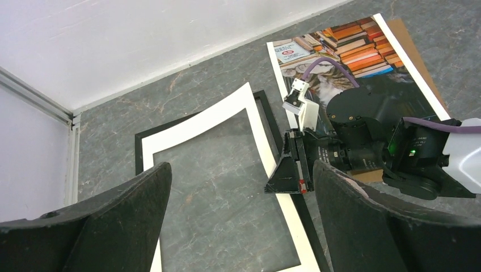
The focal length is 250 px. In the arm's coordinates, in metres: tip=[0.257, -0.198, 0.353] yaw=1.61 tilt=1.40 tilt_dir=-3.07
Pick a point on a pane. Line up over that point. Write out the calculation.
Pane: pixel (224, 233)
Where the gripper would land: (281, 238)
Gap right in the image: about -0.107 m
Gap up in the image: about 0.012 m
Image right, in the arm's axes = (cos(yaw), sin(yaw)) = (cos(1.61), sin(1.61)) = (-0.039, 0.999)
Image up, in the arm's axes = (-sin(yaw), cos(yaw)) = (-0.999, -0.039)
Move = gap right * image right + gap up * image up = -0.107 * (-0.039, 0.999) + 0.012 * (-0.999, -0.039) = (-0.008, -0.107) m
Goal = tip + move = (0.257, -0.198) + (-0.008, -0.107) = (0.249, -0.305) m
Length of the move = sqrt((-0.008)^2 + (-0.107)^2) = 0.107 m
Lined up to begin with (within 0.02 m)? 0.107 >= 0.02, so no
